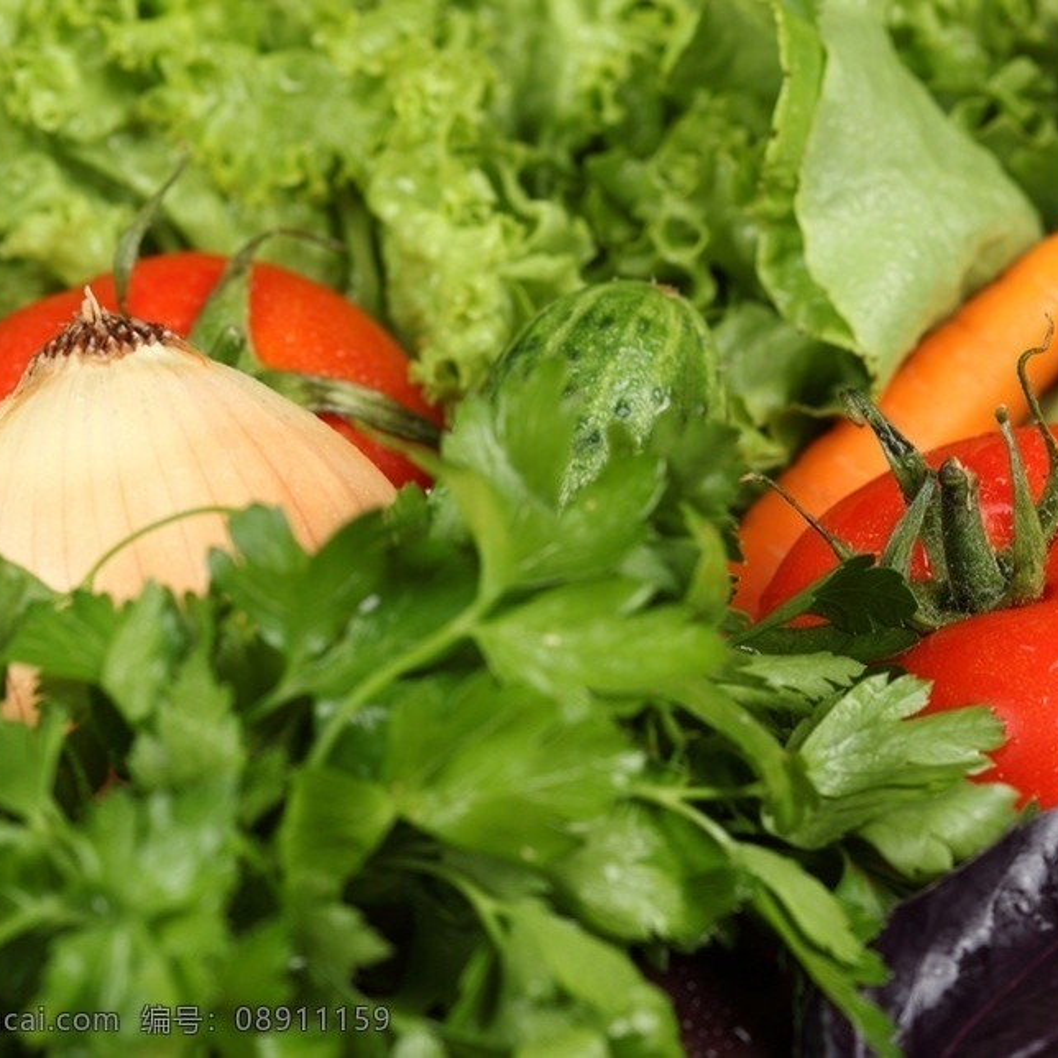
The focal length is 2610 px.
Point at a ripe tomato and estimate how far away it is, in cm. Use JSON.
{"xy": [174, 301], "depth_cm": 42.7}
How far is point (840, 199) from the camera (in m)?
0.444
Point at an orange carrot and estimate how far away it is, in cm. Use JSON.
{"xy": [953, 373], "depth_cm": 45.8}
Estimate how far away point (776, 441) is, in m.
0.465
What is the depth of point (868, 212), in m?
0.447
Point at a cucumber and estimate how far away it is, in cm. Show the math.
Position in the image: (618, 365)
Endpoints: (488, 377), (718, 358)
Apparent span = sqrt((718 - 488)^2 + (377 - 358)^2) = 231 px
Actual span ≈ 3.4 cm
Distance from the camera = focal length * actual span / apparent span = 2610 * 3.4 / 231 = 38.4 cm
